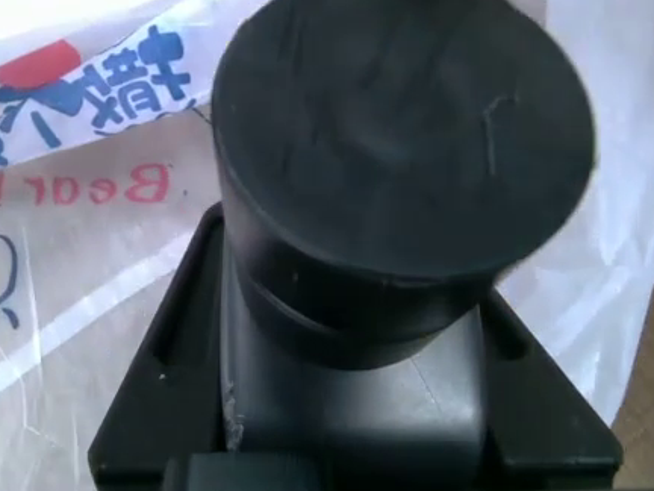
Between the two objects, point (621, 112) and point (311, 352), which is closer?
point (311, 352)

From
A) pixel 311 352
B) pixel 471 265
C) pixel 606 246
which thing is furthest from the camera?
pixel 606 246

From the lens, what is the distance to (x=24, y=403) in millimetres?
158

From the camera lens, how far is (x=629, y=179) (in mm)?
194

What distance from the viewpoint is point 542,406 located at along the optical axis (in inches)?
3.19

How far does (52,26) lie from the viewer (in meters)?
0.135

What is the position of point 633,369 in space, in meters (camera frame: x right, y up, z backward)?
(0.099, -0.040, -0.171)

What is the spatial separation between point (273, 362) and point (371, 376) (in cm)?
1.4

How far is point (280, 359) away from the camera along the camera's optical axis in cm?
7.1

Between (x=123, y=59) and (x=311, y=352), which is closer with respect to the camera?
(x=311, y=352)

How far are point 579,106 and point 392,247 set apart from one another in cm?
2.5

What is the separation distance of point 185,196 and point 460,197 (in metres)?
0.153

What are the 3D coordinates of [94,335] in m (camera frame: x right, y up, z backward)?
(-0.082, -0.032, -0.167)

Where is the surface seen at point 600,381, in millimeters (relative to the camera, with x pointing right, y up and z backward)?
(87, -44, -169)

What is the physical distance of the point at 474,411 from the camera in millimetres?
74

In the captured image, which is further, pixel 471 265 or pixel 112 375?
pixel 112 375

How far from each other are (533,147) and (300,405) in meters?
0.044

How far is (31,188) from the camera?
0.567ft

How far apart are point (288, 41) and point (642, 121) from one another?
19.8 centimetres

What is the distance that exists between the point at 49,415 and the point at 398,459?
13.8 cm

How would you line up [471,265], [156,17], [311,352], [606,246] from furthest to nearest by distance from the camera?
[606,246], [156,17], [311,352], [471,265]

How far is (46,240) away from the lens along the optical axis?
172 millimetres

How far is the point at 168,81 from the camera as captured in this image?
14.8 centimetres
